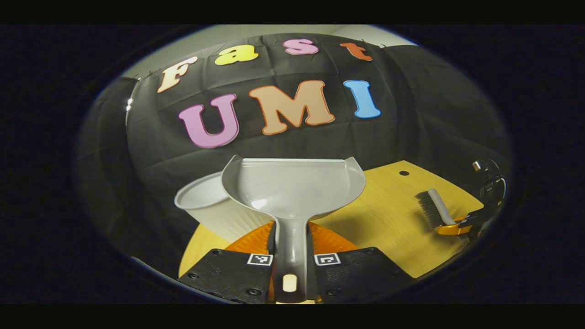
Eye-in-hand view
**Could you figure out which of the dustpan near x=292, y=185 and point x=281, y=273 is farther away?**
the dustpan near x=292, y=185

**Which of these is closer to the viewer: point x=279, y=250 or point x=321, y=205?**
point x=279, y=250

**Is point x=269, y=251 more remote from the camera than point x=266, y=204?**
no

**Let me know the depth of point x=249, y=259. In mm, please.**
about 64 mm

**distance from camera to point x=369, y=248? In mm, please.**
about 67 mm

**what is distance between point x=369, y=248 and the dustpan near x=292, y=185
In mm, please.**
about 134 mm

